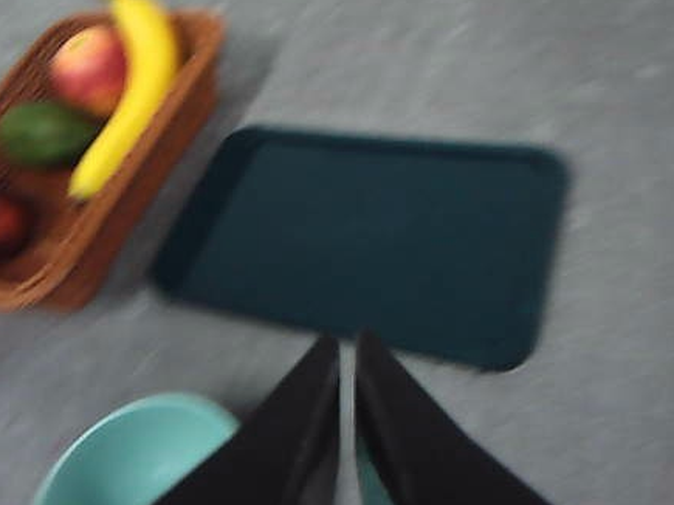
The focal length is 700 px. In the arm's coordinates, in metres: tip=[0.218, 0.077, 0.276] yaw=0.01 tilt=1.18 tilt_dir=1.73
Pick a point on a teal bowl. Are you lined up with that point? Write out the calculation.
Teal bowl: pixel (134, 456)
Spot straight below the gripper: below the picture
Gap right in the picture ≈ -0.196 m
Gap up in the picture ≈ 0.100 m
Picture right, in the arm's axes = (cos(yaw), sin(yaw)) = (cos(0.01), sin(0.01)) = (1.000, 0.010)
Picture up, in the arm's axes = (-sin(yaw), cos(yaw)) = (-0.010, 1.000)
Move = gap right × picture right + gap up × picture up = -0.196 × (1.000, 0.010) + 0.100 × (-0.010, 1.000) = (-0.197, 0.098) m
New position = tip + move = (0.218, 0.077) + (-0.197, 0.098) = (0.021, 0.175) m
Distance to move = √((-0.197)² + 0.098²) = 0.220 m
Lined up (within 0.02 m)? 0.220 ≥ 0.02, so no
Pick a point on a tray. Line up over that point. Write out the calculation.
Tray: pixel (61, 270)
Spot straight below the gripper: below the picture
Gap right in the picture ≈ -0.247 m
Gap up in the picture ≈ 0.206 m
Picture right, in the arm's axes = (cos(yaw), sin(yaw)) = (cos(0.01), sin(0.01)) = (1.000, 0.010)
Picture up, in the arm's axes = (-sin(yaw), cos(yaw)) = (-0.010, 1.000)
Move = gap right × picture right + gap up × picture up = -0.247 × (1.000, 0.010) + 0.206 × (-0.010, 1.000) = (-0.249, 0.204) m
New position = tip + move = (0.218, 0.077) + (-0.249, 0.204) = (-0.031, 0.281) m
Distance to move = √((-0.249)² + 0.204²) = 0.322 m
Lined up before the move (within 0.02 m)? 0.322 ≥ 0.02, so no
